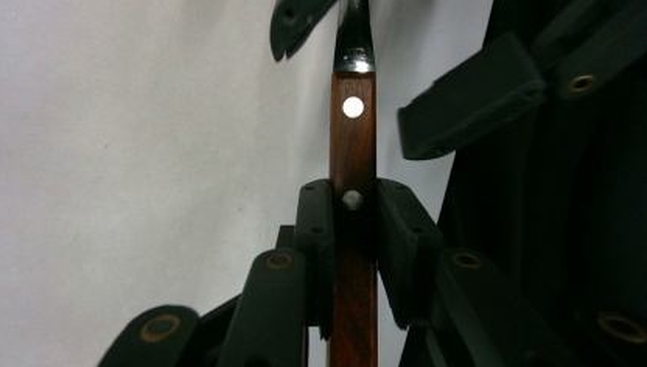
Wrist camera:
Along the camera's viewing axis, the surface at (73, 201) is 13 cm out.
Looking through the camera, the surface at (618, 248) is about 19 cm away.
The distance between the camera and the surface at (414, 52) comes out to 15 cm.
